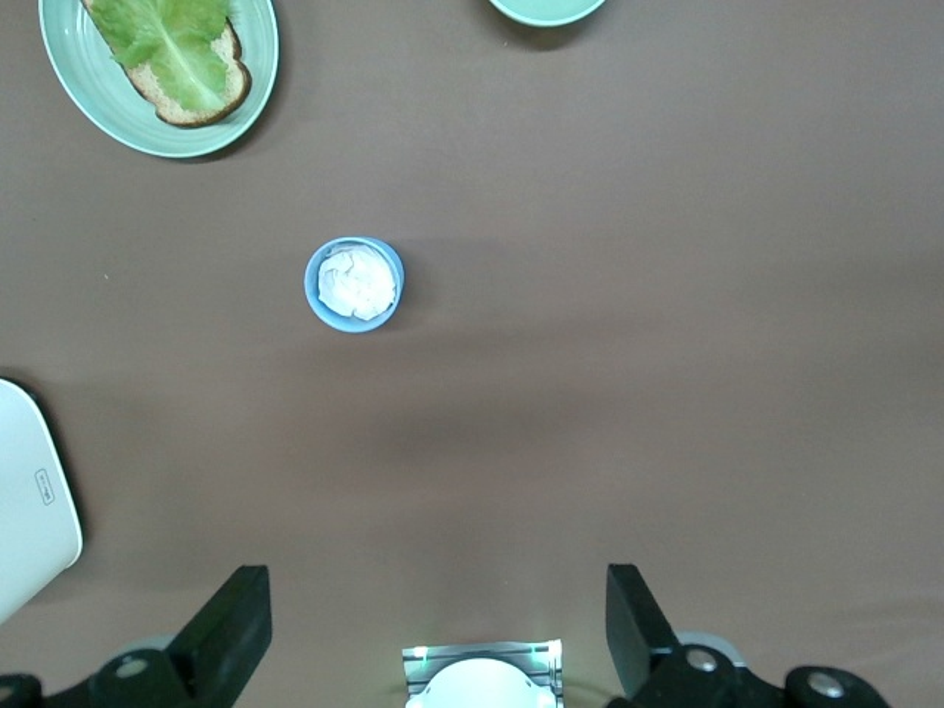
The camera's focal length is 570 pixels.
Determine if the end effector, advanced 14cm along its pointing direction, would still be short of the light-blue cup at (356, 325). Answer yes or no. yes
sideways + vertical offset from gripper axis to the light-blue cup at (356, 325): left by 9.2cm / up by 6.4cm
